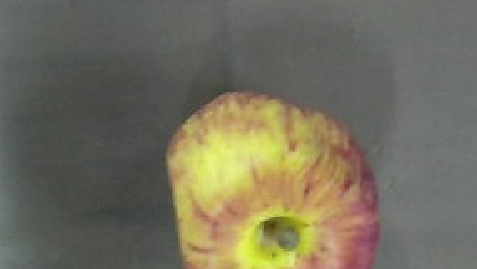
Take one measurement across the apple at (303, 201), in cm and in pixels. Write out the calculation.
Actual size ~ 6.0 cm
Edges: (178, 222), (375, 190)
Size in the image = sqrt((375 - 178)**2 + (222 - 190)**2) = 200 px
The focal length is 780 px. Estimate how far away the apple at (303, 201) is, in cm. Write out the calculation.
Depth = focal length * actual size / size in the image = 780 * 6.0 / 200 = 23.4 cm
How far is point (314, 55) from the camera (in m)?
0.28
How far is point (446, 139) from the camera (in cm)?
29.1
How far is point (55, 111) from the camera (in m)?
0.29
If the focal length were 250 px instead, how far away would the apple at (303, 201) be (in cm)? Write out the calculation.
Depth = focal length * actual size / size in the image = 250 * 6.0 / 200 = 7.5 cm
